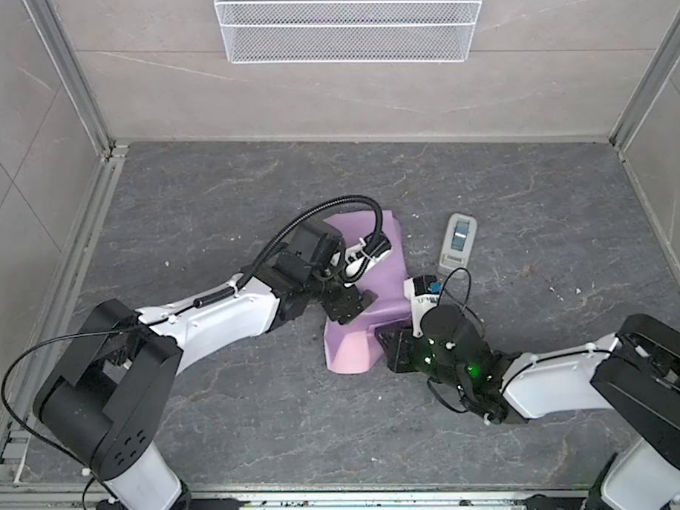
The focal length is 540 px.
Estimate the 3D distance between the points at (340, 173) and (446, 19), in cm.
40.8
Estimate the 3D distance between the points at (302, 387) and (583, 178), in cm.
73.8
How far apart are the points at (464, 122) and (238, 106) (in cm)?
50.9
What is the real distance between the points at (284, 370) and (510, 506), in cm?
38.8
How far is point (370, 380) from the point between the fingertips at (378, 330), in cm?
8.0
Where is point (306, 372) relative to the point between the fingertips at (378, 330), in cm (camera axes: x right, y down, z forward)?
-11.9, 6.6, -1.0
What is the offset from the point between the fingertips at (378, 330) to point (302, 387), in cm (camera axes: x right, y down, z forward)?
-12.5, 8.6, -2.4
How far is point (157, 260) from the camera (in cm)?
103.4
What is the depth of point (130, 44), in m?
1.067
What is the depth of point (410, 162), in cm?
119.5
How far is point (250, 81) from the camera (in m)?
1.143
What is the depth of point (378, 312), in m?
0.878
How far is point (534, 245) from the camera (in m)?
1.059
